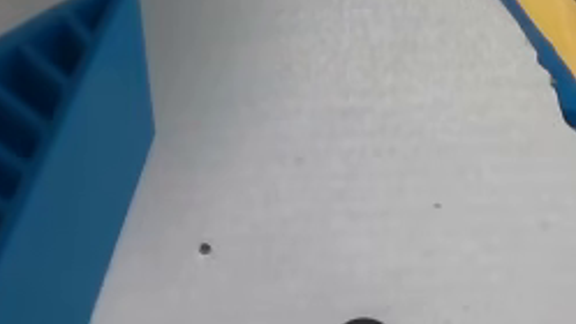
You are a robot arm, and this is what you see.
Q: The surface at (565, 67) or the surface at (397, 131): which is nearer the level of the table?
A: surface at (397, 131)
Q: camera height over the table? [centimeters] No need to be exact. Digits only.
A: 33
